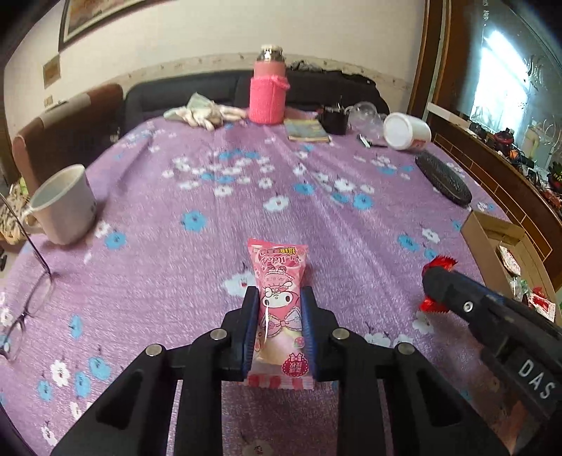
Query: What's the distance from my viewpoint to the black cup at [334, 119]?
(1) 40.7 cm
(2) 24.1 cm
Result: 1
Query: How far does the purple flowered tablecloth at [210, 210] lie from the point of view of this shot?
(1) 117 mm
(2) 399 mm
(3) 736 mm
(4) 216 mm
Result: 4
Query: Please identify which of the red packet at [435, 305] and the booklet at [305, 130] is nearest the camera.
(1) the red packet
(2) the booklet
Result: 1
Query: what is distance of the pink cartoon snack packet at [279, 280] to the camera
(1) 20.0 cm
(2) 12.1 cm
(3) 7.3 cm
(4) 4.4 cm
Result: 2
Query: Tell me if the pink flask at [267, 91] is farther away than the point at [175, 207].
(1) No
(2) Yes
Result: 2
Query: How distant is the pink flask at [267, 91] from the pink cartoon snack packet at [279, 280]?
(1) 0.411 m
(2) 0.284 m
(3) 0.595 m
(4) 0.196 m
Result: 1
